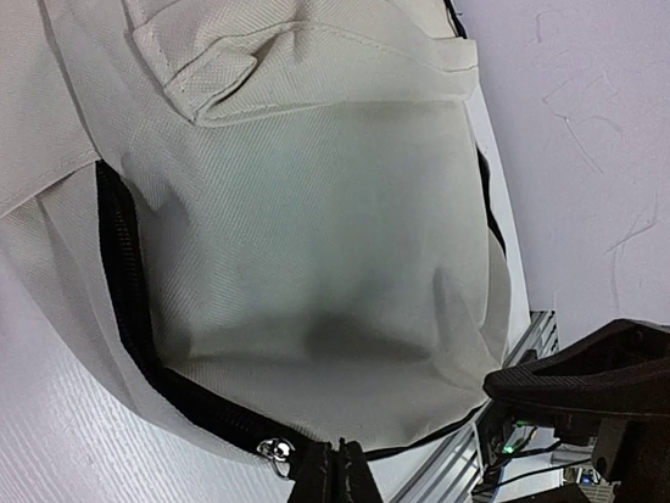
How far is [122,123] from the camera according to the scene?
0.11 m

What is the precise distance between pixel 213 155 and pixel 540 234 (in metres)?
0.60

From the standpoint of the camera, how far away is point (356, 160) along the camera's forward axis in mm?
148

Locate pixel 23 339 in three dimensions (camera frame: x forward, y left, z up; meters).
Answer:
(0.162, 0.154, -0.044)

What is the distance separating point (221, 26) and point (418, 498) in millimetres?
418

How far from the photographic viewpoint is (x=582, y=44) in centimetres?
46.4

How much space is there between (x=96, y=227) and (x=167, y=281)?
0.03 metres

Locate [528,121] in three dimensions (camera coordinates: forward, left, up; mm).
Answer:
(554, -289, 194)

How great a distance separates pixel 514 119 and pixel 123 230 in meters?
0.59

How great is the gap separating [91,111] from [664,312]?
70.1cm

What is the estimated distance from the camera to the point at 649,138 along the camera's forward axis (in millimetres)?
444

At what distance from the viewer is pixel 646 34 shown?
15.69 inches

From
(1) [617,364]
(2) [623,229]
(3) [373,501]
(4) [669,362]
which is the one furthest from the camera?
(2) [623,229]

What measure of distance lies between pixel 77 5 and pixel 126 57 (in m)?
0.03

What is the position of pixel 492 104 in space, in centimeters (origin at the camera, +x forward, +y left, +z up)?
(58.1, -24.3, 22.7)

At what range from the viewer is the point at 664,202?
0.45 meters

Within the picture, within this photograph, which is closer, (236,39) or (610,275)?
(236,39)

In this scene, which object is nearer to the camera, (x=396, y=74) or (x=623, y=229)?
(x=396, y=74)

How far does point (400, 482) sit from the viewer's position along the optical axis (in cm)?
35.5

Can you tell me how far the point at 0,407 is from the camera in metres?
0.15

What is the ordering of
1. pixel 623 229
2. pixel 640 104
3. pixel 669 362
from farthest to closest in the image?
pixel 623 229 → pixel 640 104 → pixel 669 362

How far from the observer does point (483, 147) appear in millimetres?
544

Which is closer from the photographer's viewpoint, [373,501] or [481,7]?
[373,501]
